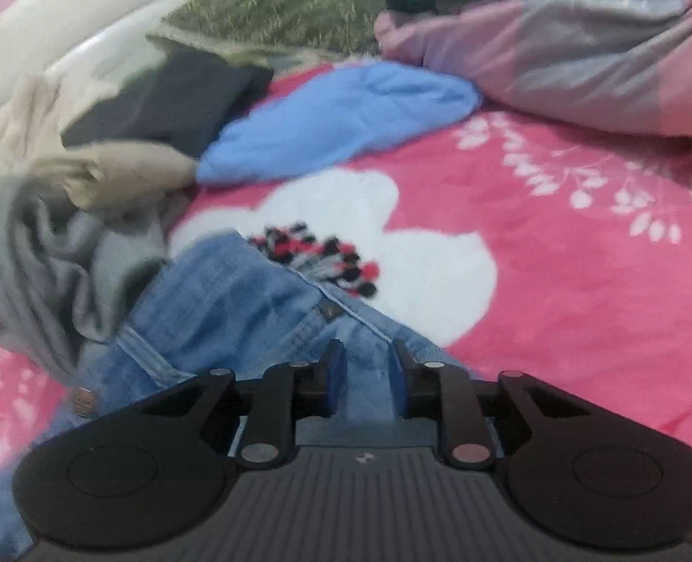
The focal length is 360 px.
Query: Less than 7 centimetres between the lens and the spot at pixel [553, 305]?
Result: No
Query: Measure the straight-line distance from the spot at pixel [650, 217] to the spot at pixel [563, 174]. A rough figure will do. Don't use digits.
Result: Seven centimetres
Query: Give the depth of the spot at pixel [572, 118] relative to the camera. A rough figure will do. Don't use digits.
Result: Twenty-three centimetres
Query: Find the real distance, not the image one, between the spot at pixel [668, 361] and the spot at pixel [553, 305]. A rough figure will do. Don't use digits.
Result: Seven centimetres
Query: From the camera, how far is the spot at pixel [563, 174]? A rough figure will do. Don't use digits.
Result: Twenty-one centimetres
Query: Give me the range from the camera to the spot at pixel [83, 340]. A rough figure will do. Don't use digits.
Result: Twenty centimetres
